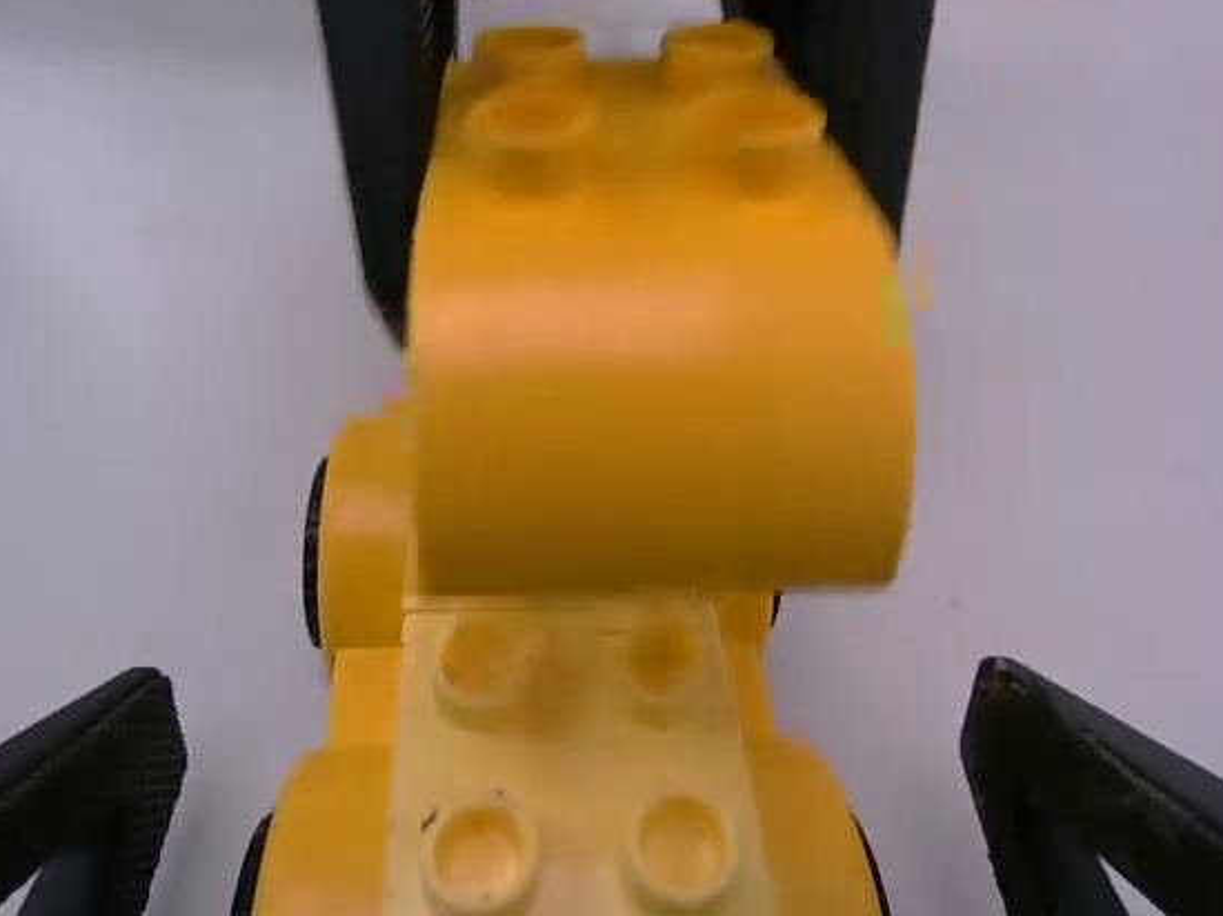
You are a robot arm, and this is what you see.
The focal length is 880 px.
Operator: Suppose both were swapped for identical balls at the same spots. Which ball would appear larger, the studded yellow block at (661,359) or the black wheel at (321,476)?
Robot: the studded yellow block
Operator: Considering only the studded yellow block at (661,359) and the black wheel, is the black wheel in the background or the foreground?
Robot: the background
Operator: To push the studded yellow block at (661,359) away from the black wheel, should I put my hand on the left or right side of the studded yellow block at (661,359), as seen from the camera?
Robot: left
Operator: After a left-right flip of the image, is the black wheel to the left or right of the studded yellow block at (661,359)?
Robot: right
